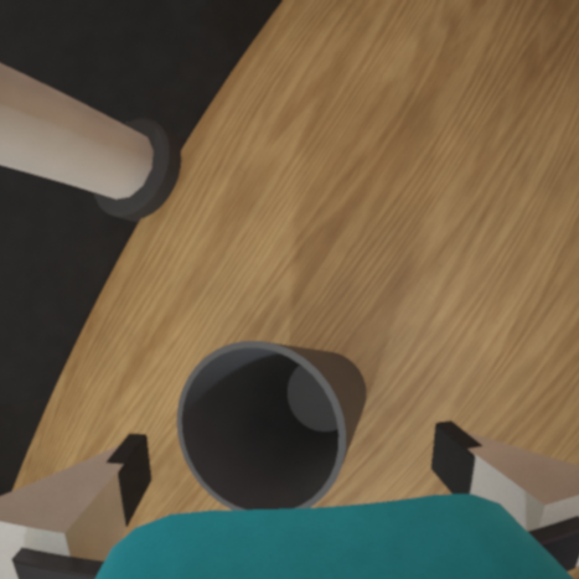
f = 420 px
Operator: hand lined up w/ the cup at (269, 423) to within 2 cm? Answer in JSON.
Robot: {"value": false}
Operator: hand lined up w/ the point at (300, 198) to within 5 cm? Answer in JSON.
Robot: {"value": false}
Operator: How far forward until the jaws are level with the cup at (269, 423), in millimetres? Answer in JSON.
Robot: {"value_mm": 116}
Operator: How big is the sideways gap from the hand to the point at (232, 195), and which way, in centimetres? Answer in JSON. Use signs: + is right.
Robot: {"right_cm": -3.3}
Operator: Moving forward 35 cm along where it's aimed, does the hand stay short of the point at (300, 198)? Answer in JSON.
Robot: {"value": false}
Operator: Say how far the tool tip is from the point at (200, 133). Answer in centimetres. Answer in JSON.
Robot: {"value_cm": 27.8}
